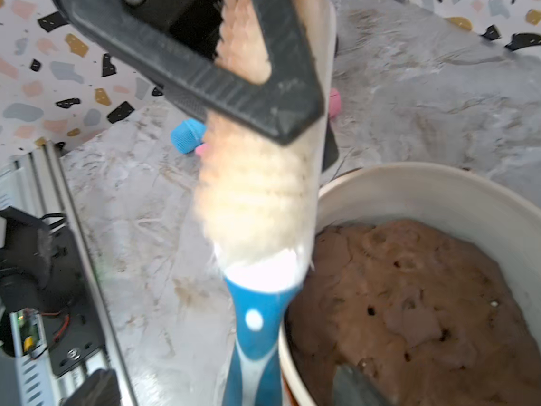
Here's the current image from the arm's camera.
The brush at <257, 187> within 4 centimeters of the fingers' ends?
No
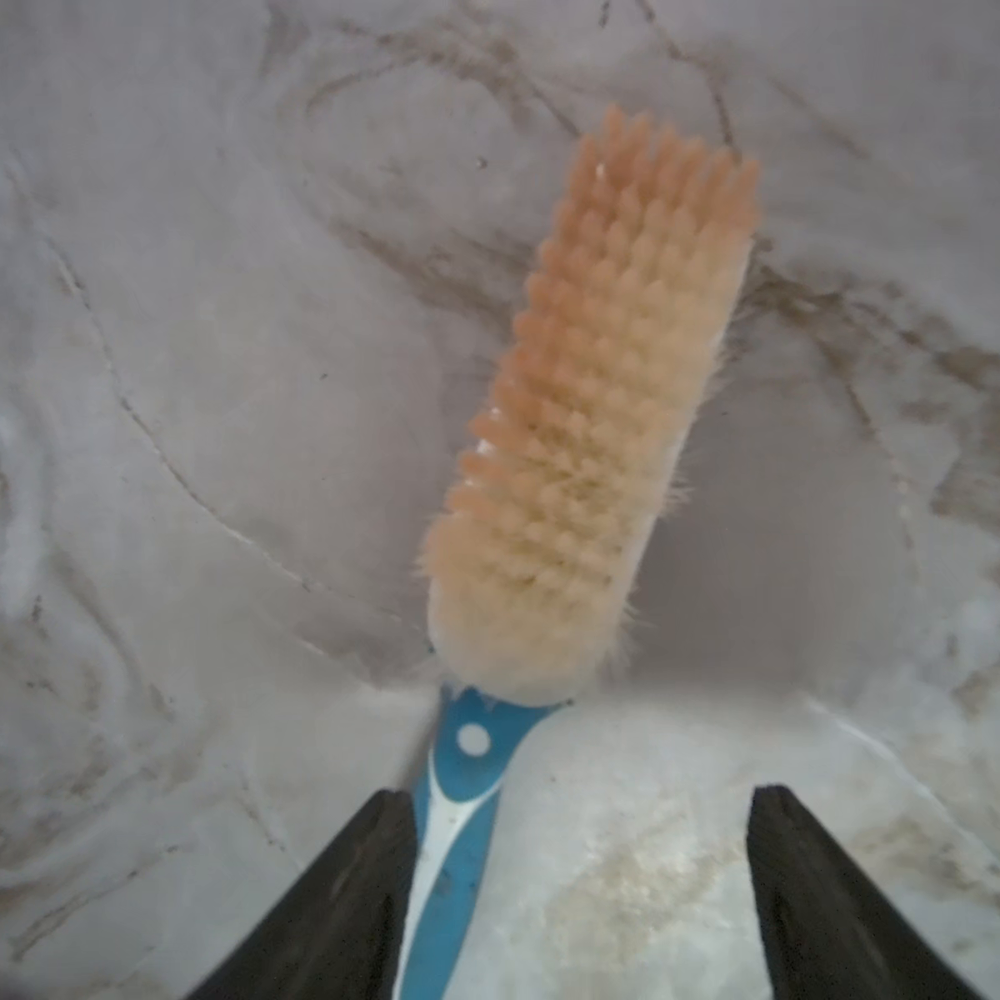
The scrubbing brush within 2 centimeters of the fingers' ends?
No
